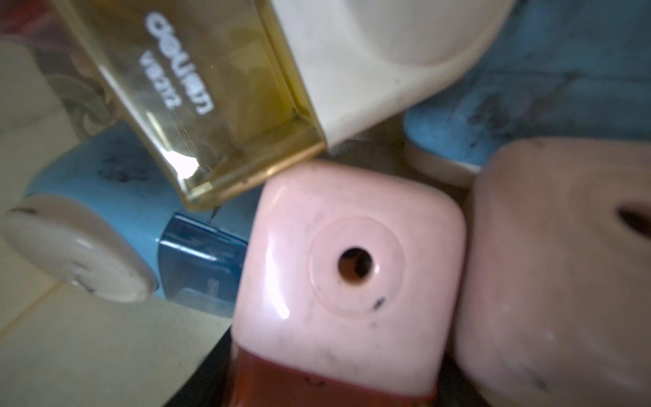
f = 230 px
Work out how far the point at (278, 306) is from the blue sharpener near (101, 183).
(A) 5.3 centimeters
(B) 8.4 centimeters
B
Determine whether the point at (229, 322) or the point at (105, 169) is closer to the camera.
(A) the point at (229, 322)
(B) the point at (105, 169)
B
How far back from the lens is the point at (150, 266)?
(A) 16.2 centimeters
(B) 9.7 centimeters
B
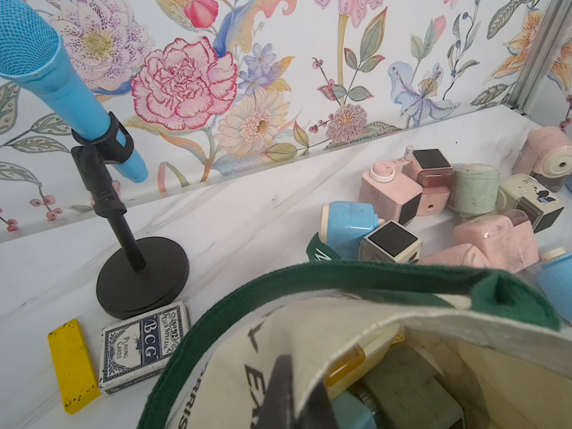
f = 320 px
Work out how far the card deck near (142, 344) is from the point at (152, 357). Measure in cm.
1.9 centimeters.
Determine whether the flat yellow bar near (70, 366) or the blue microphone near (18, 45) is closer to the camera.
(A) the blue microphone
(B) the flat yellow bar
A
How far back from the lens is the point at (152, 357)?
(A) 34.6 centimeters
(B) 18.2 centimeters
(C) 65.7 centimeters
A
